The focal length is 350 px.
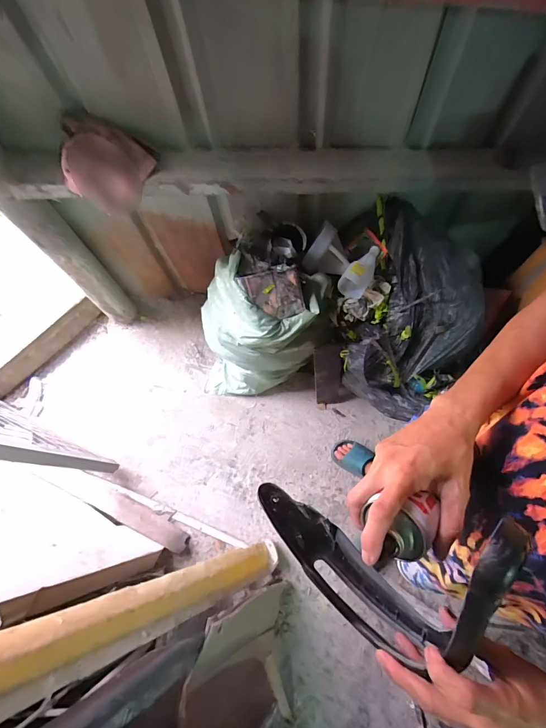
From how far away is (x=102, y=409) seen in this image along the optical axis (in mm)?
1525

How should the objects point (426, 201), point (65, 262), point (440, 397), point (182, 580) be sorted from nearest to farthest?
point (440, 397), point (182, 580), point (426, 201), point (65, 262)

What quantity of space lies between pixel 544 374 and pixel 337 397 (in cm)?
117.1

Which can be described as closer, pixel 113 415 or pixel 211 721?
pixel 211 721

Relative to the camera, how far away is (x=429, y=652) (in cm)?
25.4

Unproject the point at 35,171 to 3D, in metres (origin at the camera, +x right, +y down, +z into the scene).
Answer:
(-0.567, -0.459, 0.943)

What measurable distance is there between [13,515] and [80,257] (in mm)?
828

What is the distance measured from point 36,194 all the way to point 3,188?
0.222 ft

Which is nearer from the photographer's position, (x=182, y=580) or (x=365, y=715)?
(x=182, y=580)

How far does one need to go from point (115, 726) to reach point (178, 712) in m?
0.322

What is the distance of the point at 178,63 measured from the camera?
0.767 meters

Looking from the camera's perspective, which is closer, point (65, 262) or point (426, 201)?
point (426, 201)

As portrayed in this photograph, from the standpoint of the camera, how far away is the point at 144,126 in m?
0.907

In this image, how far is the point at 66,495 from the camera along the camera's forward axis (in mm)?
1313

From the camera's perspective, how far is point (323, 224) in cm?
111.4

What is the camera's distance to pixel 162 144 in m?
0.954

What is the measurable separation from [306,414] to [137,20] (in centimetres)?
119.5

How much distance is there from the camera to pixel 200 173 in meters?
0.928

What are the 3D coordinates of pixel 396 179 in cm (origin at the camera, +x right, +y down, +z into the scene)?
(32.4, -47.0, 91.0)

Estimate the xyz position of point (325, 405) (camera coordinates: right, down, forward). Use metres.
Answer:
(0.236, 0.186, 1.470)

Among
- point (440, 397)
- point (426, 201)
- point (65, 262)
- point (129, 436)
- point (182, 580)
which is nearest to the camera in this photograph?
point (440, 397)

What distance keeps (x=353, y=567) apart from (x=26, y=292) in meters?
1.697

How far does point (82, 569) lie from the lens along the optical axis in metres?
0.966
